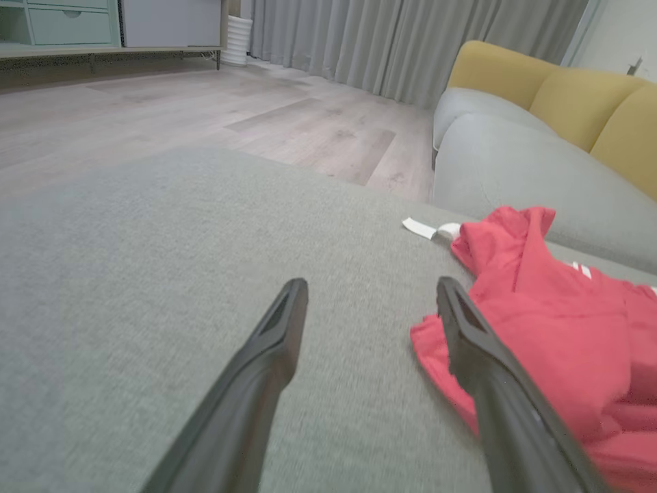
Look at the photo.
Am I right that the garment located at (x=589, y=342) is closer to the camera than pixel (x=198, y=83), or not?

Yes.

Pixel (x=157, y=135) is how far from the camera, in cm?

136.3 cm.

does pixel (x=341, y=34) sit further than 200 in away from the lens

No.

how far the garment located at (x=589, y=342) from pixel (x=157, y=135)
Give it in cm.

151.1 cm.

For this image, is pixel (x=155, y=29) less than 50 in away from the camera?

No.

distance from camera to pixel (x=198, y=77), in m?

2.305 m.

